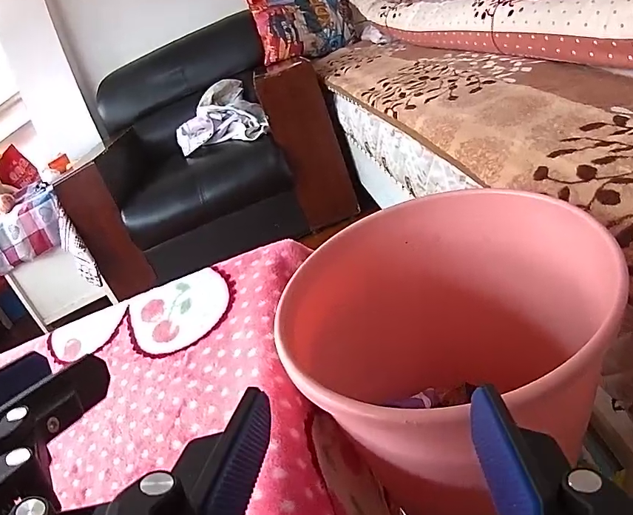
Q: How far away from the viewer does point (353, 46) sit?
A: It's roughly 156.5 cm from the lens.
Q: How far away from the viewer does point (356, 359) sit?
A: It's roughly 35.5 cm from the lens.
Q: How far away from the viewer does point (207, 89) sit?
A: It's roughly 167.2 cm from the lens.
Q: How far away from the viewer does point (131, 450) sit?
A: It's roughly 28.7 cm from the lens.
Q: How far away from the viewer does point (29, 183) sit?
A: It's roughly 177.0 cm from the lens.
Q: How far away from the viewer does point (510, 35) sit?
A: It's roughly 68.5 cm from the lens.
